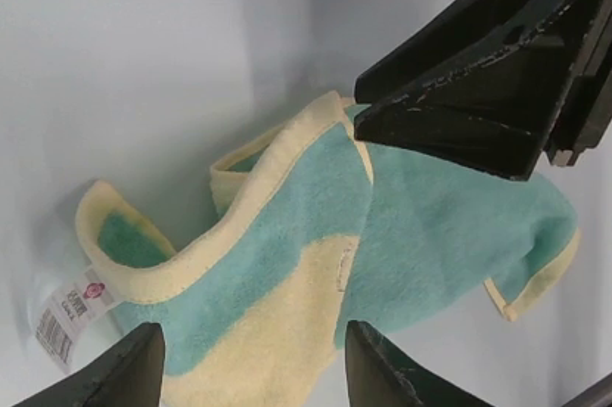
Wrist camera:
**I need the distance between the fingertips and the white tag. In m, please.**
roughly 0.103 metres

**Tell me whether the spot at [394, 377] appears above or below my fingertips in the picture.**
below

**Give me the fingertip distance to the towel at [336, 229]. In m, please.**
roughly 0.160 metres

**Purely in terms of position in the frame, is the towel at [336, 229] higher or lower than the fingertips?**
higher

